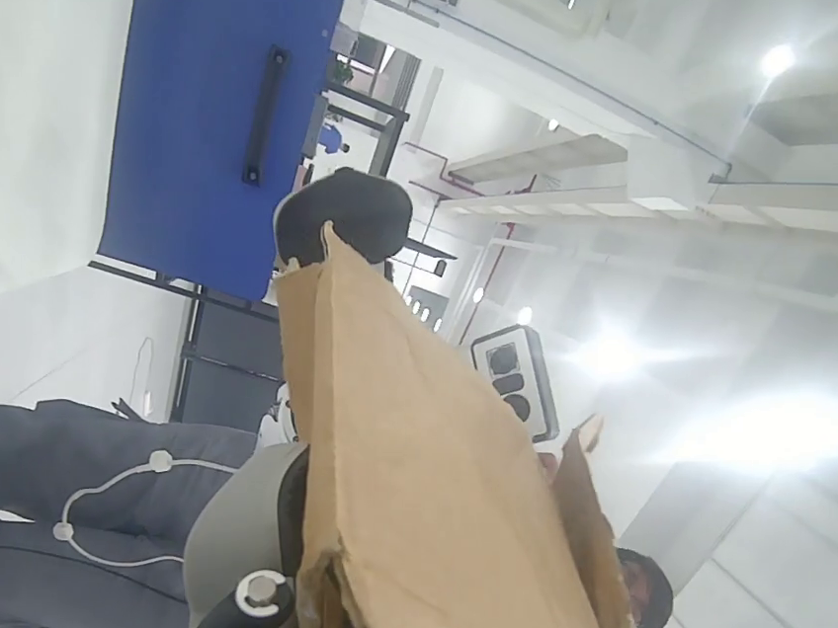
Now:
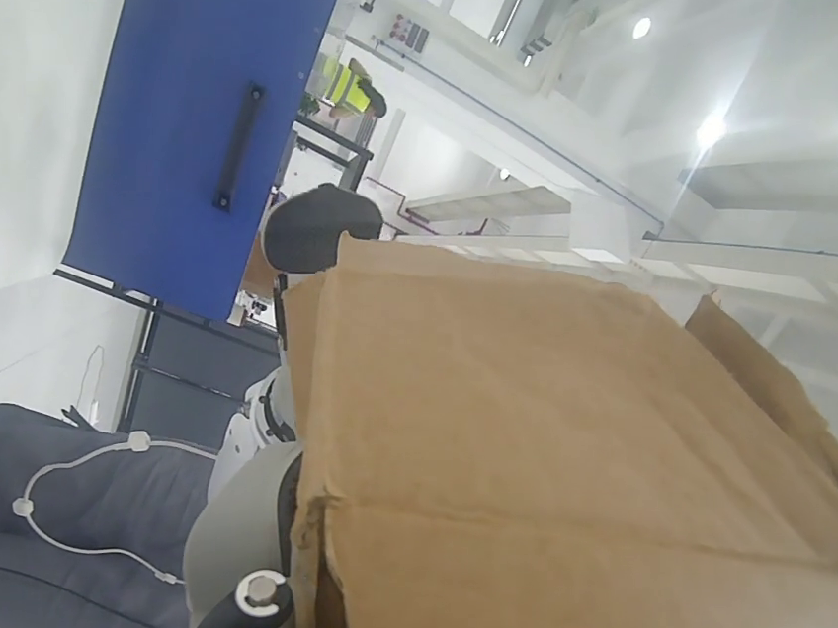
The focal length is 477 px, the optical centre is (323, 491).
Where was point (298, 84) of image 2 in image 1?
[323, 43]
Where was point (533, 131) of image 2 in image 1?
[582, 76]
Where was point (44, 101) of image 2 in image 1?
[64, 89]
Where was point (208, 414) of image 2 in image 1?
[256, 397]
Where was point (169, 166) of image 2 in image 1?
[195, 145]
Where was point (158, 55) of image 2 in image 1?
[177, 31]
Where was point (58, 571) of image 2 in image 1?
[115, 558]
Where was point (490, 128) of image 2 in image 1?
[535, 77]
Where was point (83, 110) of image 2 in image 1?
[105, 96]
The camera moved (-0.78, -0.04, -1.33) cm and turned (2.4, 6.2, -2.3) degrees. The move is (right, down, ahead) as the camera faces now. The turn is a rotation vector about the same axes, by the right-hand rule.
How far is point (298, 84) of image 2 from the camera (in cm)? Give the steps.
In image 1: (323, 43)
Lens distortion: too large to triangulate
Depth by eye: about 53.7 cm
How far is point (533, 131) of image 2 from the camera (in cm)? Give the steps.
In image 1: (582, 76)
Lens distortion: too large to triangulate
Depth by eye: about 479.0 cm
